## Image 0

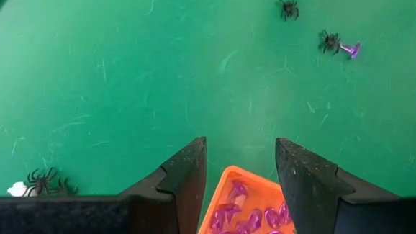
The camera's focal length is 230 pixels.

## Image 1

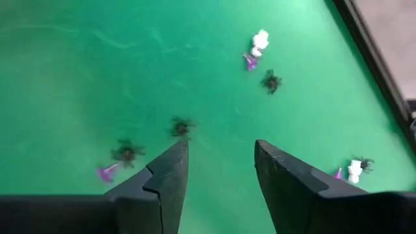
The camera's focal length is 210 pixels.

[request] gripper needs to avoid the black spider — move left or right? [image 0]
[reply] left
